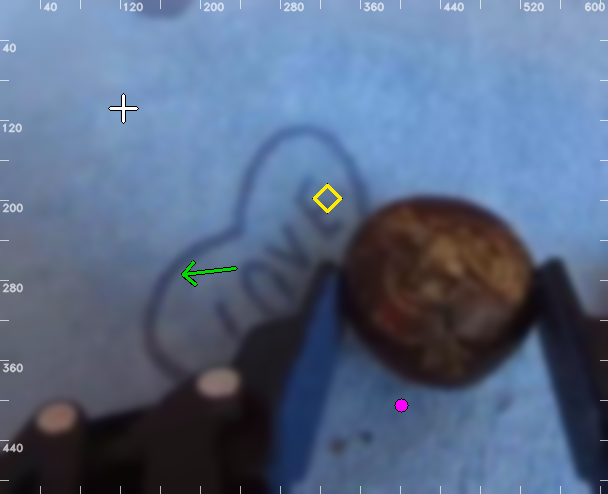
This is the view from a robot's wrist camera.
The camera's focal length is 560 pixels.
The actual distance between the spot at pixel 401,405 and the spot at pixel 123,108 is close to twelve centimetres.
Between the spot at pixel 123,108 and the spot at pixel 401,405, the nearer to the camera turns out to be the spot at pixel 401,405.
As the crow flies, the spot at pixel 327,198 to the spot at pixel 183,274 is five centimetres.
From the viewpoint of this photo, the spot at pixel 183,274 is fifteen centimetres away.
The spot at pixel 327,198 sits sixteen centimetres from the camera.
